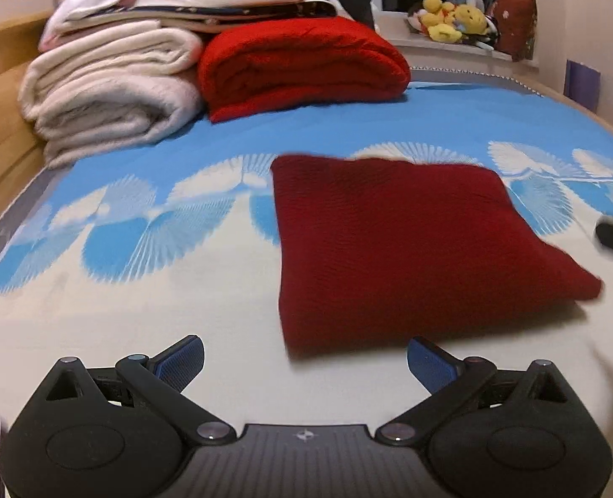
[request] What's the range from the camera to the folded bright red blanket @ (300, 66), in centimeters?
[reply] 73.4 cm.
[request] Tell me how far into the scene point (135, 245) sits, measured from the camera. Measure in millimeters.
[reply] 430 mm.
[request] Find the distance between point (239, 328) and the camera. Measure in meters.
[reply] 0.307 m.
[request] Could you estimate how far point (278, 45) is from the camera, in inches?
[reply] 26.6 in.
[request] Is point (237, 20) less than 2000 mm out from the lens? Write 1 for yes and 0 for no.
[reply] 1
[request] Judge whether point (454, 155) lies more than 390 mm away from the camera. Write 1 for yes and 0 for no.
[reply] 1
